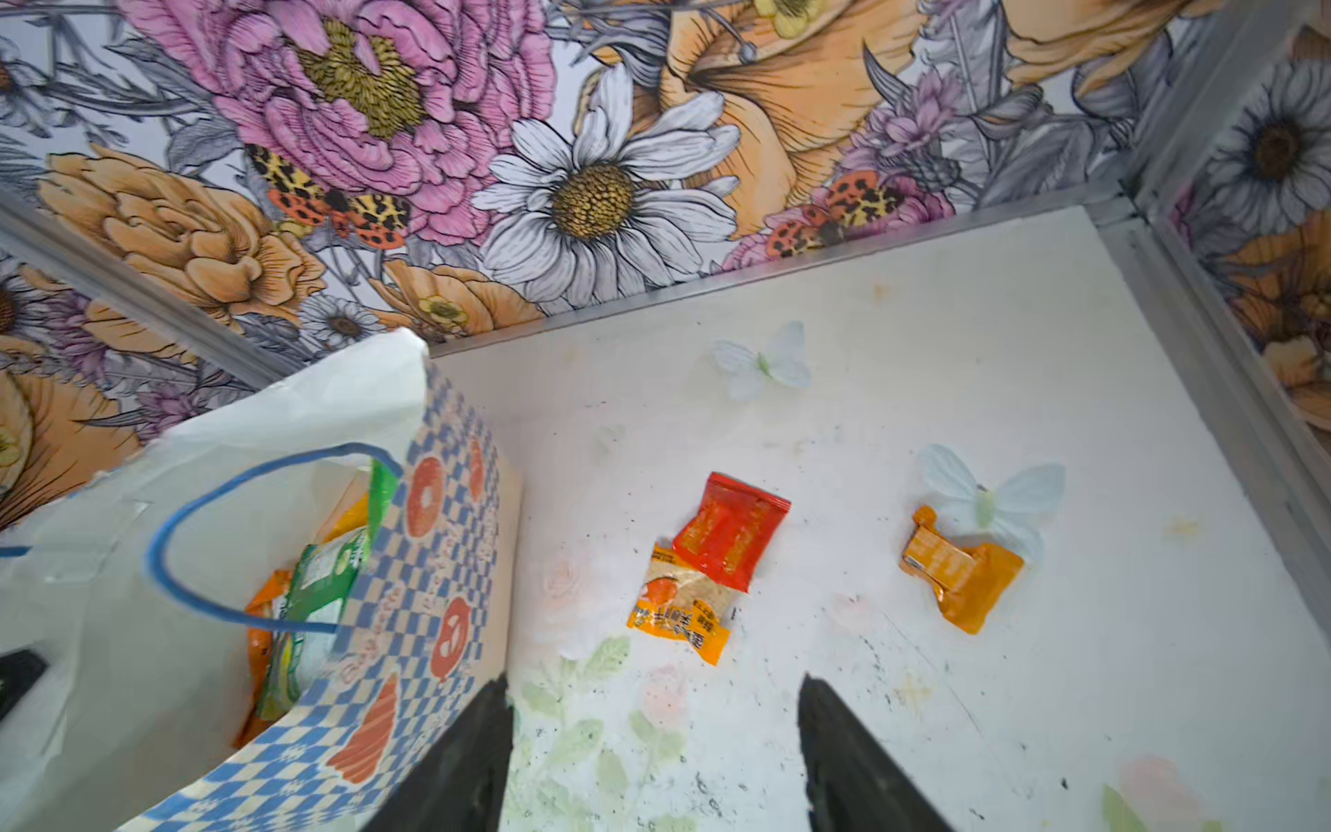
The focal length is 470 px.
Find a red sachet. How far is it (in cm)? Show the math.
Pixel: (723, 539)
Endpoints: (705, 574), (750, 486)
Apparent size = sqrt((750 - 705)^2 + (574 - 486)^2) = 99 px
True size: about 9.3 cm
Depth = focal length * true size / apparent size = 470 * 9.3 / 99 = 44.2 cm
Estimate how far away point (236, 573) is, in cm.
39.2
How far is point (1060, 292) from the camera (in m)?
0.449
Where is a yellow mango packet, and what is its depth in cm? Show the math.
Pixel: (681, 608)
Endpoints: (642, 585), (721, 620)
Apparent size = sqrt((721 - 642)^2 + (620 - 585)^2) = 86 px
True size: about 7.8 cm
Depth = focal length * true size / apparent size = 470 * 7.8 / 86 = 42.6 cm
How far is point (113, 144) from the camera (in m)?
0.477
